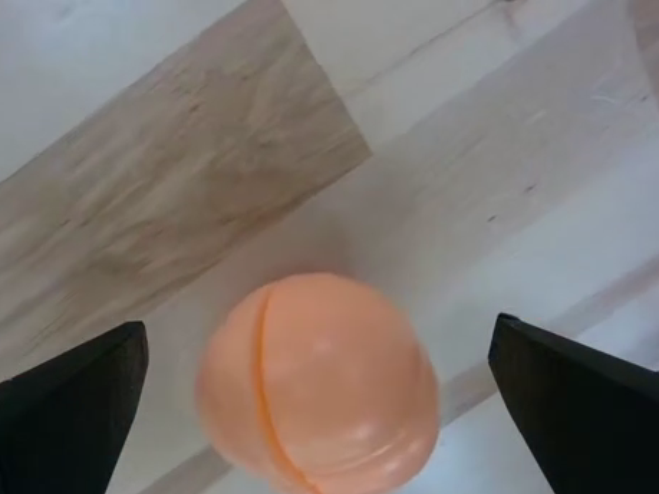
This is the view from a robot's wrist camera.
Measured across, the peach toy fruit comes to 5.3 cm.
